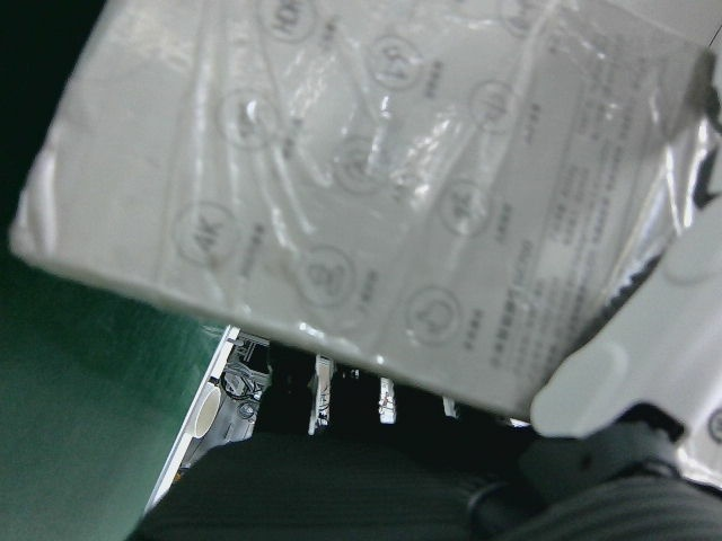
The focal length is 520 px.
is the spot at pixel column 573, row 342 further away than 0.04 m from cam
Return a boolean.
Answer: True
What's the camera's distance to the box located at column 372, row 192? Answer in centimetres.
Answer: 9.0 cm
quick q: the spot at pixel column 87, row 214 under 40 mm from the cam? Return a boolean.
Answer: False
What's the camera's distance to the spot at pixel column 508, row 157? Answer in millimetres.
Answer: 92 mm
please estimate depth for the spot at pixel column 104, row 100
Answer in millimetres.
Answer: 87 mm
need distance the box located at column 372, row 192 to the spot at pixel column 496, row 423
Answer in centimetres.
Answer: 5.3 cm
